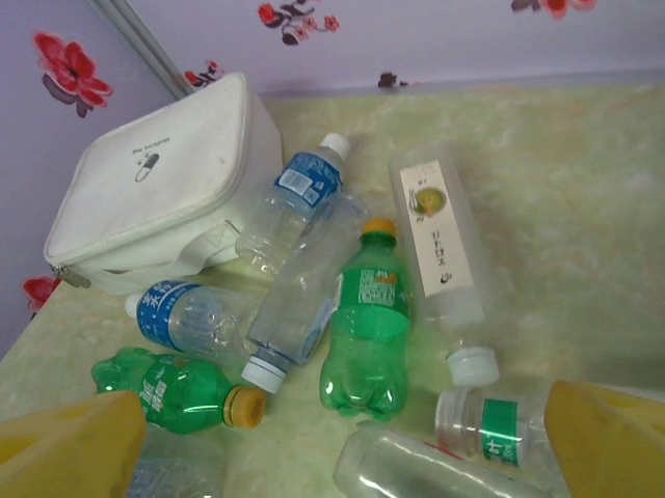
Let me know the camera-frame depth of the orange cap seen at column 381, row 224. It's about 345 millimetres away.
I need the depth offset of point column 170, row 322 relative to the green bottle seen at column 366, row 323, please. Close to 70 millimetres.
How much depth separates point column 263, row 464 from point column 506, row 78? 141 millimetres.
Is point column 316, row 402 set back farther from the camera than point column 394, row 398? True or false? true
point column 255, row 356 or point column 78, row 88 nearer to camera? point column 255, row 356
